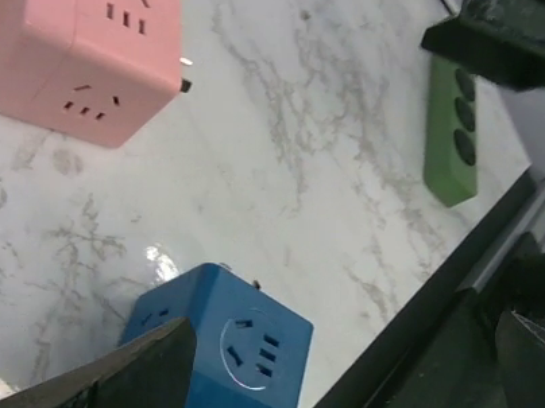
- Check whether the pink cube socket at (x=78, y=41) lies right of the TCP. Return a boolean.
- False
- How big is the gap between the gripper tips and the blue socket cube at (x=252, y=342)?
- Approximately 64 millimeters.
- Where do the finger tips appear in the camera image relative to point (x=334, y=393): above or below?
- Above.
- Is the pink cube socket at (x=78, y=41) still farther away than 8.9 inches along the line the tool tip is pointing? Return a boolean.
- False
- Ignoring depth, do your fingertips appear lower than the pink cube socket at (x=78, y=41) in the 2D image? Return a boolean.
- True.
